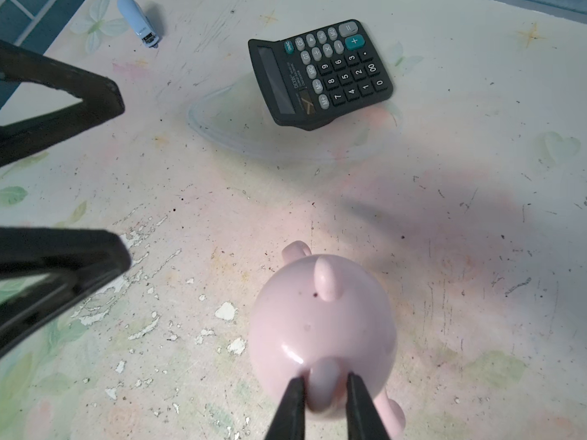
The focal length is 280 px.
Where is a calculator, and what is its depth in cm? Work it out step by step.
Pixel: (321, 74)
Opposite edges: (261, 92), (377, 51)
Span in the image = sqrt((377 - 261)^2 + (92 - 51)^2) = 123 px
Actual span: about 14.8 cm
Depth = focal length * actual span / span in the image = 280 * 14.8 / 123 = 33.7 cm
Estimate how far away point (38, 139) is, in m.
0.128
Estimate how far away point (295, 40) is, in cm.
34.0
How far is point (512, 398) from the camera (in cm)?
24.0
